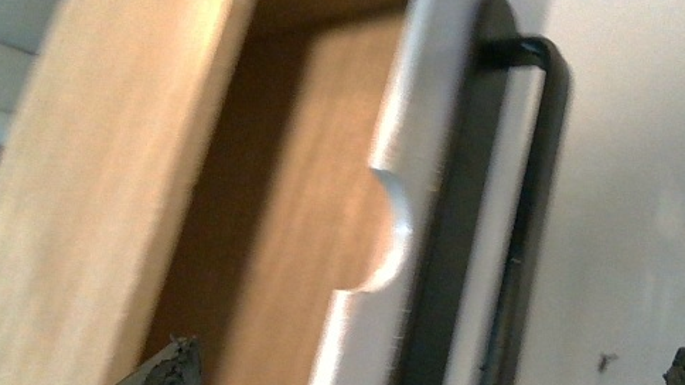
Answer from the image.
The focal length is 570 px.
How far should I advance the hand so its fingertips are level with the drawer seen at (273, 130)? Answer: Approx. 25.2 cm.
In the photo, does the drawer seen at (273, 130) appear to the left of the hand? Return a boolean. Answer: True
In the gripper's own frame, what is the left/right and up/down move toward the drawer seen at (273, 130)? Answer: 7.2 cm to the left and 4.2 cm down.
